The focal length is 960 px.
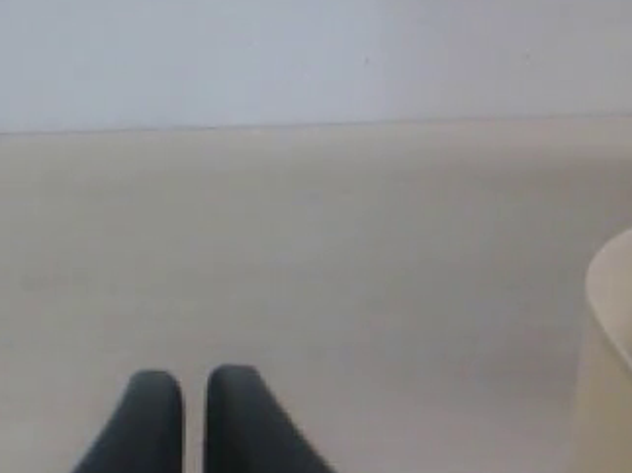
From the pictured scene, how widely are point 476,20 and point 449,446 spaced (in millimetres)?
362

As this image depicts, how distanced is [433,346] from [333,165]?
8.23 inches

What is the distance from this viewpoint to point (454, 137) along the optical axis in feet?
2.279

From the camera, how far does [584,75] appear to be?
2.358ft

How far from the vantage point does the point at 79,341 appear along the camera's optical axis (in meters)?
0.463

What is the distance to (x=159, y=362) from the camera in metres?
0.438

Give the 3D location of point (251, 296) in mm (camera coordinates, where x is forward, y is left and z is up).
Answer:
(504, 34, -31)

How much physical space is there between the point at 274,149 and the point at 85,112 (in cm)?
13.9

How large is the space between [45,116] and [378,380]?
347mm

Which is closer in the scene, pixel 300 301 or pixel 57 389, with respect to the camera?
pixel 57 389

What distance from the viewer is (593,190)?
630 millimetres

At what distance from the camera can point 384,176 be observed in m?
0.640

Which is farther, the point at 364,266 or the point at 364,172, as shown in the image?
the point at 364,172

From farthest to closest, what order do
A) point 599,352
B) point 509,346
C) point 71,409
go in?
point 509,346 > point 71,409 > point 599,352

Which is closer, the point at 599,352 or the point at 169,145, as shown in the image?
the point at 599,352

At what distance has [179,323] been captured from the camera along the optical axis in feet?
1.572

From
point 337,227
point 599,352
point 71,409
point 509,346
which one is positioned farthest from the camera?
point 337,227

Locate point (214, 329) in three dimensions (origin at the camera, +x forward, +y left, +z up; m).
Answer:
(0.476, 0.050, -0.046)

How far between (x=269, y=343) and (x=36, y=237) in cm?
17.1

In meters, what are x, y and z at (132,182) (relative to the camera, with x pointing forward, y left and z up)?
(0.616, 0.119, 0.035)

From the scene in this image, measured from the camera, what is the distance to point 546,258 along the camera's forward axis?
55.3 cm

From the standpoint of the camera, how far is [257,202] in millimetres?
601

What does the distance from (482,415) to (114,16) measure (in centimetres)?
37.3
